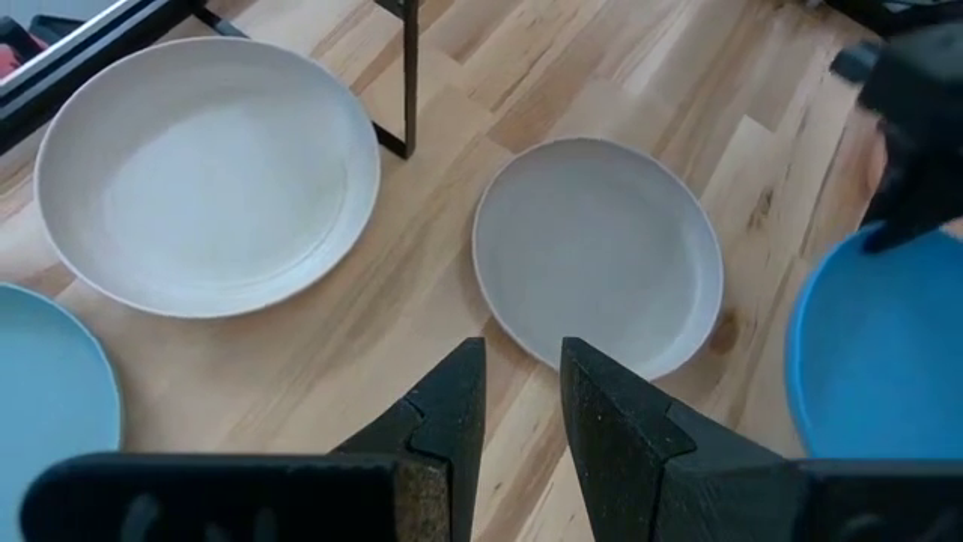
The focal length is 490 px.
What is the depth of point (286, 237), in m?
0.329
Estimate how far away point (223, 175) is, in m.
0.335
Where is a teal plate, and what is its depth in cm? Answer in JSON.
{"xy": [62, 419], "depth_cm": 26.6}
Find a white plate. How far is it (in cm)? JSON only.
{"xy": [596, 247], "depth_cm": 36.9}
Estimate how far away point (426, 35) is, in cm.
40.7
